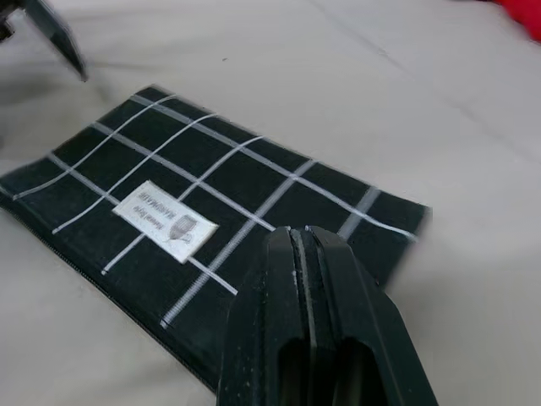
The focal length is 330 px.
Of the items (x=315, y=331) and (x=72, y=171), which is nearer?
(x=315, y=331)

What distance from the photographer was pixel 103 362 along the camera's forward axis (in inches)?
5.62

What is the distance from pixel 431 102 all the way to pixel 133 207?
233 millimetres

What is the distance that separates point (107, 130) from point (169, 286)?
0.416 ft

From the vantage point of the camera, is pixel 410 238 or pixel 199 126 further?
pixel 199 126

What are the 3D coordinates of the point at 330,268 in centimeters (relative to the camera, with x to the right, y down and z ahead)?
(1.3, 1.3, 6.8)

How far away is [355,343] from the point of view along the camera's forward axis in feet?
0.183

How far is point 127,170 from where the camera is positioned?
199 mm

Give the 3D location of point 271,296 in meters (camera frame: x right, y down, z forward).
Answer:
(0.001, 0.018, 0.062)

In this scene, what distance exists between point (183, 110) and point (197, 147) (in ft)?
0.143

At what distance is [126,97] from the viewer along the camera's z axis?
0.261m

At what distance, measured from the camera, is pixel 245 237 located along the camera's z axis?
16.7 cm

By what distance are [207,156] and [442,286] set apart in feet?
0.476

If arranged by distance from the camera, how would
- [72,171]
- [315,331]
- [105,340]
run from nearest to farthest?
1. [315,331]
2. [105,340]
3. [72,171]

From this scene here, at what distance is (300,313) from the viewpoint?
60mm

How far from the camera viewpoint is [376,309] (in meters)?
0.062

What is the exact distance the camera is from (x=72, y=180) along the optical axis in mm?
196

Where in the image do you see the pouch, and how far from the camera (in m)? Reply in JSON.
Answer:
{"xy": [194, 211], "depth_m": 0.179}
